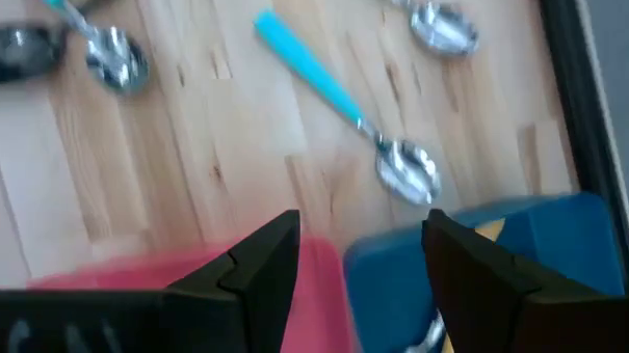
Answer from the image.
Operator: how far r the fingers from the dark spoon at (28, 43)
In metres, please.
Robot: Roughly 0.262 m.
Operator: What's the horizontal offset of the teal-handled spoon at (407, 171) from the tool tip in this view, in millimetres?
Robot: 48 mm to the right.
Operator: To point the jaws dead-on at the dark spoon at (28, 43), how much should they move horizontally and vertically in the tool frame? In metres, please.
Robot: 0.212 m to the left; 0.055 m up.
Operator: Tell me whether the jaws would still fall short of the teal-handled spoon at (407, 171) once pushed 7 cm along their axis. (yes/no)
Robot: Yes.
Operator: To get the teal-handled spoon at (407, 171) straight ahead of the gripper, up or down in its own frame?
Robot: Down.
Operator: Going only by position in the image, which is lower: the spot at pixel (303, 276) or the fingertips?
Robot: The spot at pixel (303, 276).
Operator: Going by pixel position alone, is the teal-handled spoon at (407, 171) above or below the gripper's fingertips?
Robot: Above.
